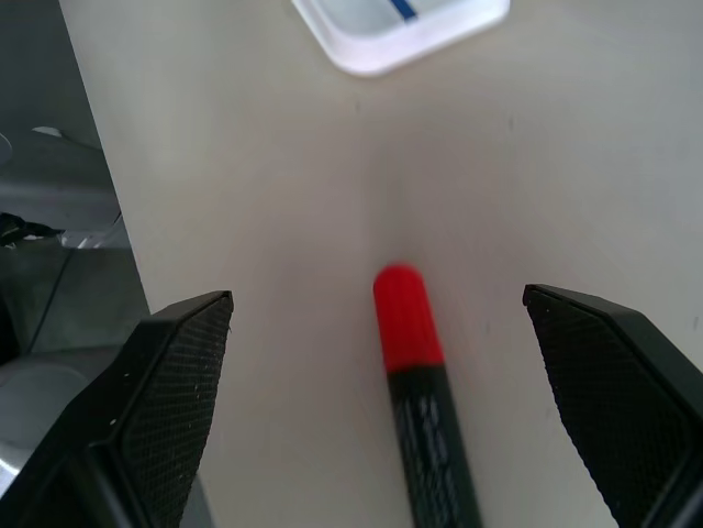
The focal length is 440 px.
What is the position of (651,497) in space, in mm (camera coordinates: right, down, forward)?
(43, 33, 61)

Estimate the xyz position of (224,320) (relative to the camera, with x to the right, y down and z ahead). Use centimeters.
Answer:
(-2.7, 1.3, 9.8)

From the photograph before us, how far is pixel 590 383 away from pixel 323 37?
17.7 centimetres

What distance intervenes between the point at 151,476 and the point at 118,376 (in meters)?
0.015

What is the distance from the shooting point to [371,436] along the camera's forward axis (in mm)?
132

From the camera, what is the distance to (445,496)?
116 millimetres

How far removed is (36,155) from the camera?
384mm

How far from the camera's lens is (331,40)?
7.53 inches

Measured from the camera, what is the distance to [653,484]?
0.199 feet

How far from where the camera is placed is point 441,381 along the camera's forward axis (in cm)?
13.0

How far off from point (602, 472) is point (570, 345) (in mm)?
22

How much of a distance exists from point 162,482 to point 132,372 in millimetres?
18

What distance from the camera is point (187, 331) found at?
7.5 cm

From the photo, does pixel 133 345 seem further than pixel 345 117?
No

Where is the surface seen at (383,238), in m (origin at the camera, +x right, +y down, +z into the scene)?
(0.014, -0.009, 0.160)

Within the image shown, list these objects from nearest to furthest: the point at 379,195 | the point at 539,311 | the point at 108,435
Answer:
1. the point at 108,435
2. the point at 539,311
3. the point at 379,195

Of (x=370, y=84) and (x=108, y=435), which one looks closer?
(x=108, y=435)

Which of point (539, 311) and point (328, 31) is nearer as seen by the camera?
point (539, 311)

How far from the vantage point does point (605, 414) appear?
0.071 meters

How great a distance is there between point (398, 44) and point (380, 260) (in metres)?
0.098

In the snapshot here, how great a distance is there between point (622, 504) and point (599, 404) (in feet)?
0.049

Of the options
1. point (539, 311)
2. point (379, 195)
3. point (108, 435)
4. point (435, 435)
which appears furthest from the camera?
point (379, 195)

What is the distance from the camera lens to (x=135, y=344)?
69mm
